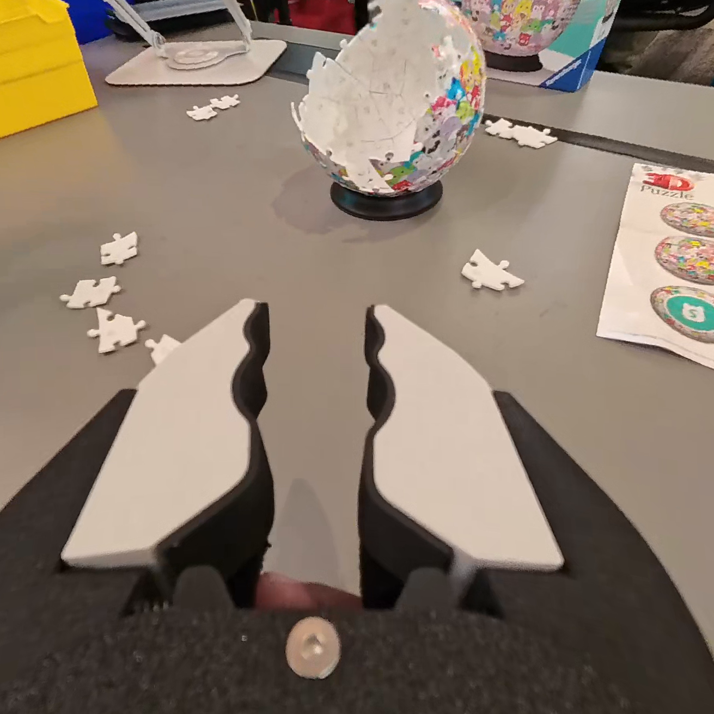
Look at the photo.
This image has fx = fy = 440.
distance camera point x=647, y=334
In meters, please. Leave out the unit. 0.259
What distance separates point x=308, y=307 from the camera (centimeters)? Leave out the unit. 28.0
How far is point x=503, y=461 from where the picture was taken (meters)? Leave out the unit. 0.080
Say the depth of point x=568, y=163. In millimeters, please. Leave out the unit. 382
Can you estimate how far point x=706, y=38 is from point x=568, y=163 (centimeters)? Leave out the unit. 299.8
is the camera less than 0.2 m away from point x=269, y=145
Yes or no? No.
